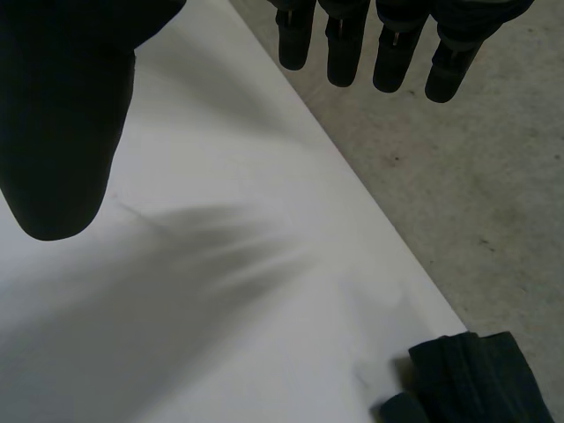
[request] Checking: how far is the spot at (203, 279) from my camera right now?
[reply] Depth: 23.1 centimeters.
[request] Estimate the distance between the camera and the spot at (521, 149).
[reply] It's roughly 53.5 centimeters from the lens.
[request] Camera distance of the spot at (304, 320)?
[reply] Somewhere near 28.1 centimeters.
